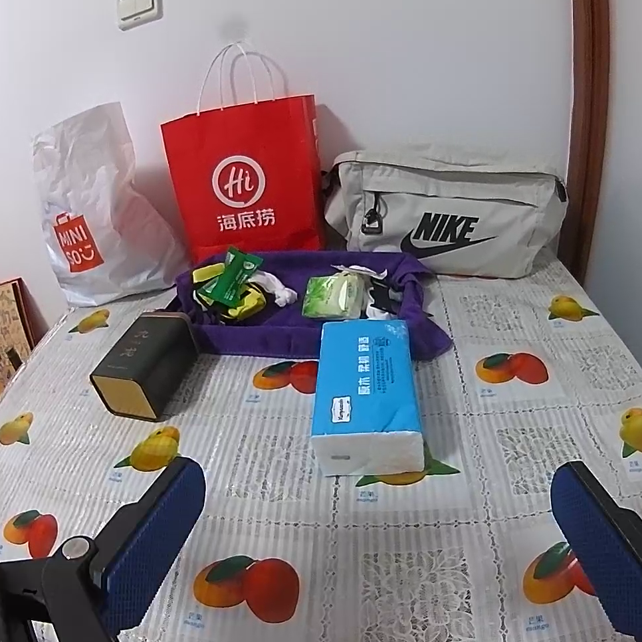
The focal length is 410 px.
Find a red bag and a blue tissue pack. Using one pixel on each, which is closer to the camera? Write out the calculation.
Red bag: pixel (242, 163), depth ≈ 55.3 cm
Blue tissue pack: pixel (364, 421), depth ≈ 31.7 cm
Compare the depths: 31.7 < 55.3
Answer: blue tissue pack
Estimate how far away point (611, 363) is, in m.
0.44
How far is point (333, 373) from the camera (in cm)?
36.2
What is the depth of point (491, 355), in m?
0.46
